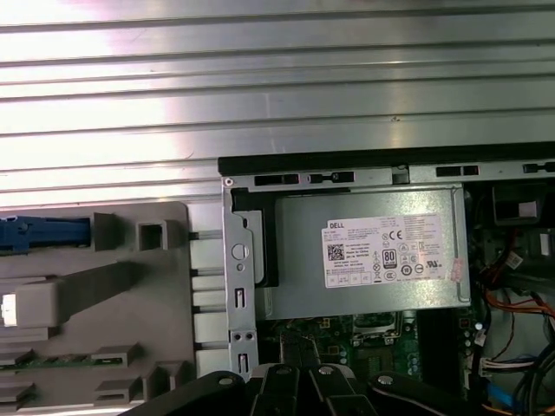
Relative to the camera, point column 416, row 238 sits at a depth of 21.7 cm.
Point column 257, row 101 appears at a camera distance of 37.6 cm.
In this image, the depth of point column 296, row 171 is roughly 20.6 cm.
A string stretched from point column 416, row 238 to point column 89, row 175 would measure 33.5 cm.
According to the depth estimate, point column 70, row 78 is 37.3 cm from the camera.
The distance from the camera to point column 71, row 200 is 36.9 cm.
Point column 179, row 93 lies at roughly 37.5 cm from the camera.
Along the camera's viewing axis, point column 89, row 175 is 37.0 cm out.
